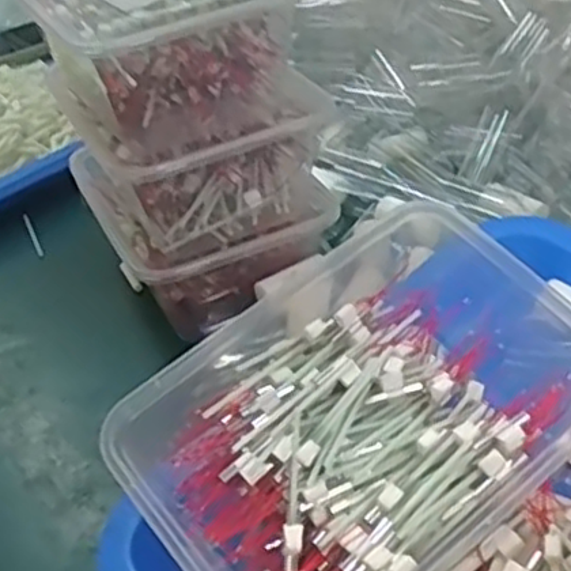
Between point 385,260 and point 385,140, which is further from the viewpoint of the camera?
point 385,140

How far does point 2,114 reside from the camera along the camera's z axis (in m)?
0.676

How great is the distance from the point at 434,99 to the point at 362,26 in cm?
10.2

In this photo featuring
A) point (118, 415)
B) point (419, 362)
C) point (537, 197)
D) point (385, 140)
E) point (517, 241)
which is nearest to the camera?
point (118, 415)

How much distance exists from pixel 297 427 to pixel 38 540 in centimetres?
14.3

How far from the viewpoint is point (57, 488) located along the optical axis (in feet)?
1.305

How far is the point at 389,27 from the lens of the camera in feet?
2.056

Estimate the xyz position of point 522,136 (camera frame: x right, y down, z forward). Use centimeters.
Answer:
(15.3, -9.6, 53.4)

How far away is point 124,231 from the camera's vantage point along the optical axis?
1.539ft

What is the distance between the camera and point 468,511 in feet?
0.967

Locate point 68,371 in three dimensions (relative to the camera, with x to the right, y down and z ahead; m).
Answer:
(-0.120, 0.048, 0.468)

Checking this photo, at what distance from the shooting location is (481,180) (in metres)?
0.526

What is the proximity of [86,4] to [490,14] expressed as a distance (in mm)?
306

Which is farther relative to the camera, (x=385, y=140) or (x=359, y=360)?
(x=385, y=140)

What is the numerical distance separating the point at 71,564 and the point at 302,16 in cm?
48.1

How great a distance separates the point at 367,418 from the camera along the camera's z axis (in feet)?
1.044

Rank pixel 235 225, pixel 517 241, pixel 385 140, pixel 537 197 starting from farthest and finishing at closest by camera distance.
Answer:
1. pixel 385 140
2. pixel 537 197
3. pixel 235 225
4. pixel 517 241

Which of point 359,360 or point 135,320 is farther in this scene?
point 135,320

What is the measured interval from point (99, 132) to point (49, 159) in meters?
0.192

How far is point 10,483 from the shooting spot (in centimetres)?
40.6

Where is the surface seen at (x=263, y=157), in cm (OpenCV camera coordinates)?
(-1.2, -7.1, 46.4)

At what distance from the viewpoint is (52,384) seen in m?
0.462
